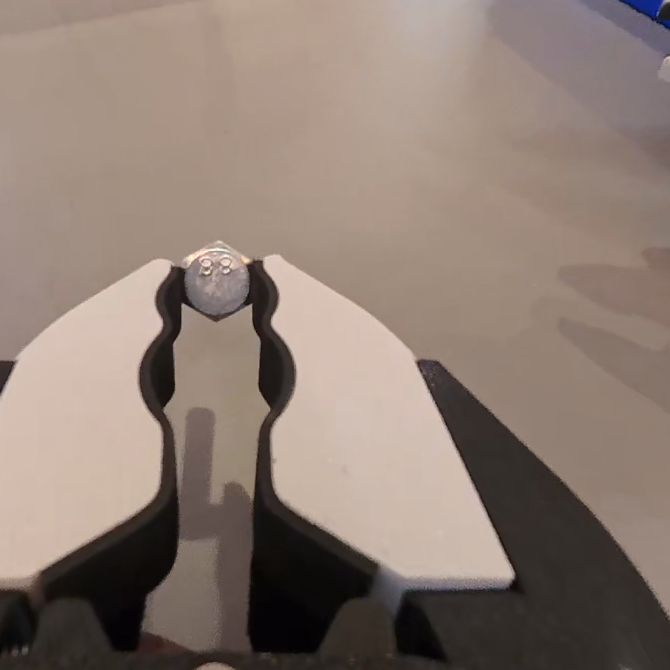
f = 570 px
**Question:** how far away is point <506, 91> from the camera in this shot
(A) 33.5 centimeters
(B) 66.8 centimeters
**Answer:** (A)

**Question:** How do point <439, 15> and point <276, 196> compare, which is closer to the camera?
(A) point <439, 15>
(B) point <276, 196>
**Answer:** (B)

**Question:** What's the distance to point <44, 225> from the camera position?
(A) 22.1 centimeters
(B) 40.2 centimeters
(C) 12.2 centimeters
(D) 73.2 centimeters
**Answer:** (A)

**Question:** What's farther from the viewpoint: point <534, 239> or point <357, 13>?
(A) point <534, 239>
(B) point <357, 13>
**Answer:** (B)

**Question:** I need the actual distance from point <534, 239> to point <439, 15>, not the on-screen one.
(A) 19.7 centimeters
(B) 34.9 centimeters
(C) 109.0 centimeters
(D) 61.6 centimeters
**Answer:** (A)

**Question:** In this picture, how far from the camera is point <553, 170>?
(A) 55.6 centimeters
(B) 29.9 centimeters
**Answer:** (B)

